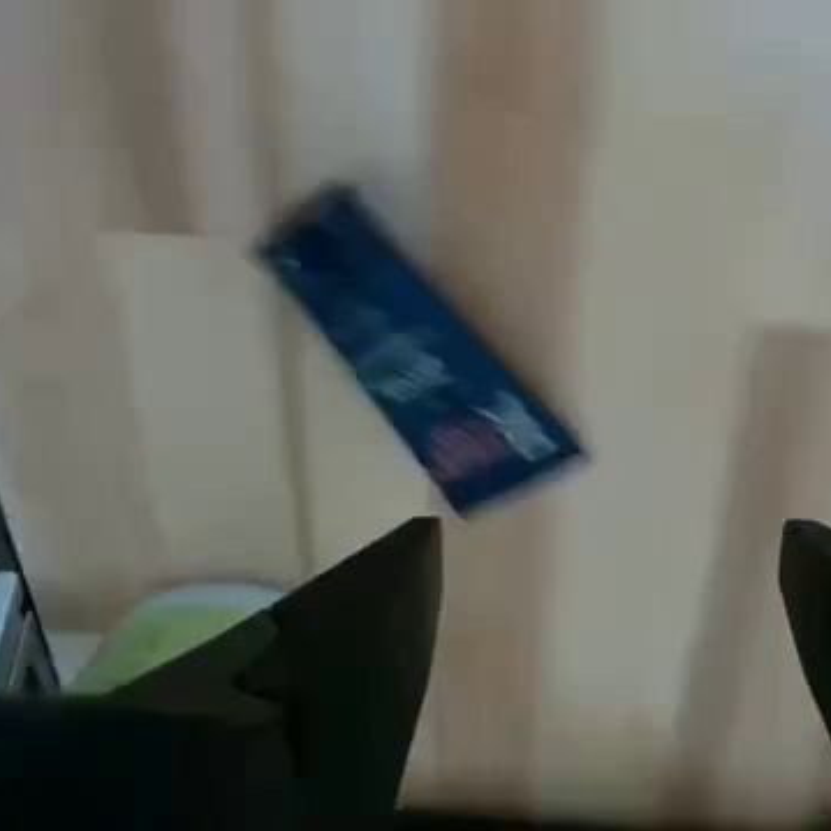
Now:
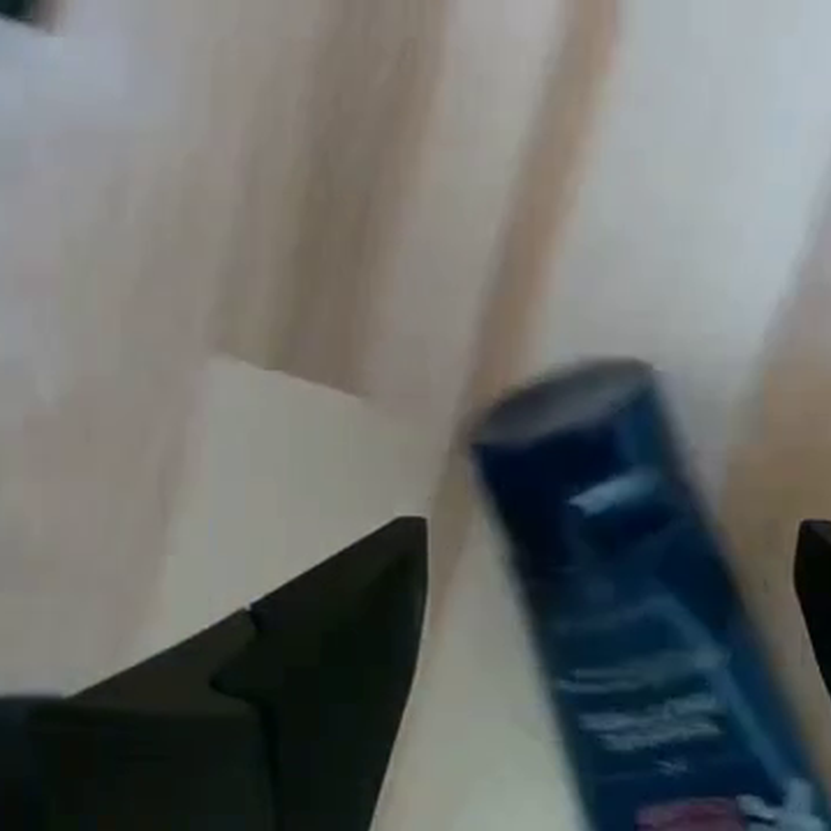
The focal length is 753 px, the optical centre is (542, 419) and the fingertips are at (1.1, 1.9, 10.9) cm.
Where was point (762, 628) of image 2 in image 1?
[457, 310]
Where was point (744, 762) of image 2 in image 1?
[471, 391]
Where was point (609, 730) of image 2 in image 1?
[394, 392]
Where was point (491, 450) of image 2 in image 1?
[274, 251]
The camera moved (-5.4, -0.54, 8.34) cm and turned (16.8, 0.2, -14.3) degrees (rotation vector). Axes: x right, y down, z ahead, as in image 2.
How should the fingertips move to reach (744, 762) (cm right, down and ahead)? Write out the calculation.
In image 1: (471, 391)
Lens distortion: small
Corrected for the turn = (471, 391) rotated by (-16.8, -0.2, 14.3) degrees = (447, 596)
Disparity in x = 447 − 744 = -297 px
Pixels from centre = 447 − 542 = -95 px
Depth = (focal length × move right − pixels from centre × move ahead) ÷ disparity = (753 × (-5.4) − (-95) × 8.34) ÷ (-297) = (-4066.2 − (-792.3)) ÷ (-297) = -3273.9 ÷ (-297) = 11.0 cm
Right of the camera = (x − centre x) × depth ÷ focal length = (744 − 542) × 11.0 ÷ 753 = 3.0 cm
Down from the camera = (y − centre y) × depth ÷ focal length = (762 − 419) × 11.0 ÷ 753 = 5.0 cm
Offset = (right, down, depth) − fingertips = (3.0, 5.0, 11.0) − (1.1, 1.9, 10.9) = (1.9, 3.1, 0.1) cm
Between the fingers? no
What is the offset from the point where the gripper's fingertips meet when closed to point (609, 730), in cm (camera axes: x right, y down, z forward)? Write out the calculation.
In image 1: (394, 392)
Lens distortion: small
Corrected for the turn = (394, 392) rotated by (-16.8, -0.2, 14.3) degrees = (371, 577)
Disparity in x = 371 − 609 = -238 px
Pixels from centre = 371 − 542 = -171 px
Depth = (focal length × move right − pixels from centre × move ahead) ÷ disparity = (753 × (-5.4) − (-171) × 8.34) ÷ (-238) = (-4066.2 − (-1426.14)) ÷ (-238) = -2640.06 ÷ (-238) = 11.1 cm
Right of the camera = (x − centre x) × depth ÷ focal length = (609 − 542) × 11.1 ÷ 753 = 1.0 cm
Down from the camera = (y − centre y) × depth ÷ focal length = (730 − 419) × 11.1 ÷ 753 = 4.6 cm
Offset = (right, down, depth) − fingertips = (1.0, 4.6, 11.1) − (1.1, 1.9, 10.9) = (-0.1, 2.7, 0.2) cm
Between the fingers? no
